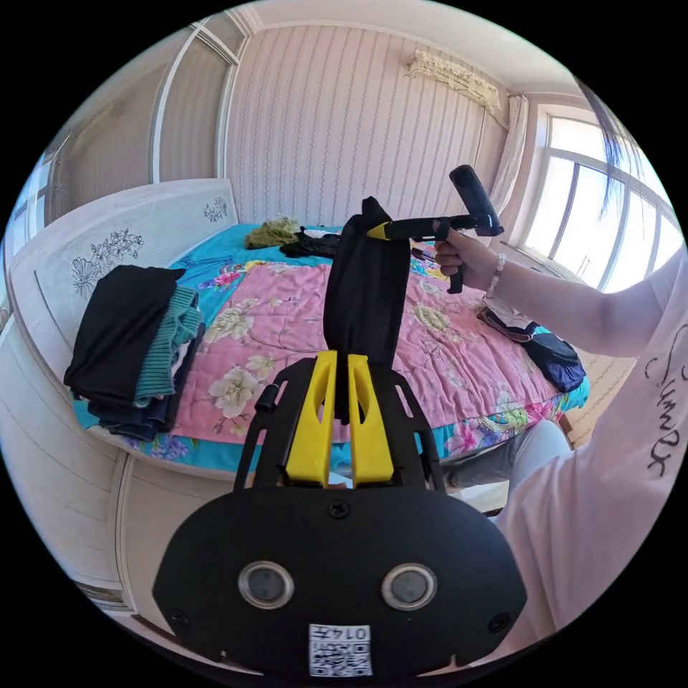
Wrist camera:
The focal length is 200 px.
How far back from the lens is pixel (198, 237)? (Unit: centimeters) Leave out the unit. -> 109.2
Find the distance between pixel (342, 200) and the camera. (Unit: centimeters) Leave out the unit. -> 176.8
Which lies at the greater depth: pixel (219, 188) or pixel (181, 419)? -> pixel (219, 188)
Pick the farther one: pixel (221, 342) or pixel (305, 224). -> pixel (305, 224)
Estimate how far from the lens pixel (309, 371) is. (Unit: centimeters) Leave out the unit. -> 10.2
